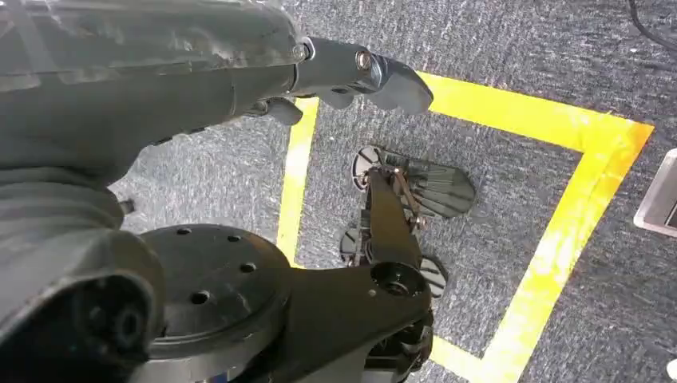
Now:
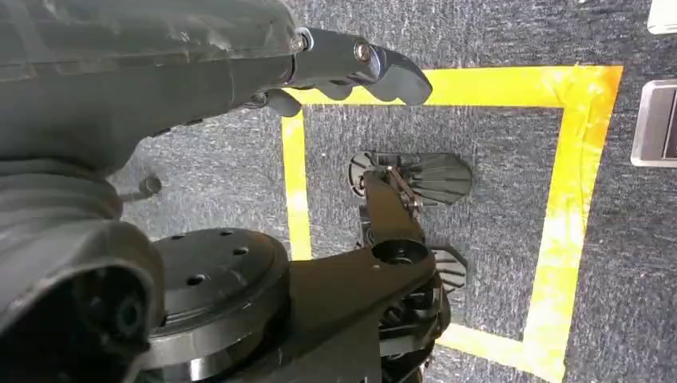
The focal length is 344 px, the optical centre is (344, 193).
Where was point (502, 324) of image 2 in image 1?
[467, 339]
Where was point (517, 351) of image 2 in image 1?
[475, 367]
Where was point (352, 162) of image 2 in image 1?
[359, 154]
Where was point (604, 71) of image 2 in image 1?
[634, 126]
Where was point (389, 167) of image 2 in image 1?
[396, 170]
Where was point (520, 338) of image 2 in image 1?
[480, 356]
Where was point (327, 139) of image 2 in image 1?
[339, 124]
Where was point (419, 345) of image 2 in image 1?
[398, 379]
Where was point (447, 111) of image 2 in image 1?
[467, 126]
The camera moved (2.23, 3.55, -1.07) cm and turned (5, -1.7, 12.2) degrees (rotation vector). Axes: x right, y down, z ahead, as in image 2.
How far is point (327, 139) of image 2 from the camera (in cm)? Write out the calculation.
Match in image 1: (339, 124)
Lens distortion: small
With the camera's turn undone = (339, 124) rotated by (-5, 1.7, -12.2) degrees = (338, 156)
Disparity in y = 156 − 139 = 17 px
Pixels from centre = 156 − 193 = -37 px
Depth = (focal length × move down − pixels from centre × move ahead) ÷ disparity = (344 × 3.55 − (-37) × (-1.07)) ÷ 17 = (1221.2 − 39.59) ÷ 17 = 1181.61 ÷ 17 = 69.5 cm
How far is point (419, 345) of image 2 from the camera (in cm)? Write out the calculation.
Match in image 1: (398, 379)
Lens distortion: small
With the camera's turn undone = (398, 379) rotated by (-5, 1.7, -12.2) degrees = (455, 403)
Disparity in y = 403 − 345 = 58 px
Pixels from centre = 403 − 193 = 210 px
Depth = (focal length × move down − pixels from centre × move ahead) ÷ disparity = (344 × 3.55 − 210 × (-1.07)) ÷ 58 = (1221.2 − (-224.7)) ÷ 58 = 1445.9 ÷ 58 = 24.9 cm
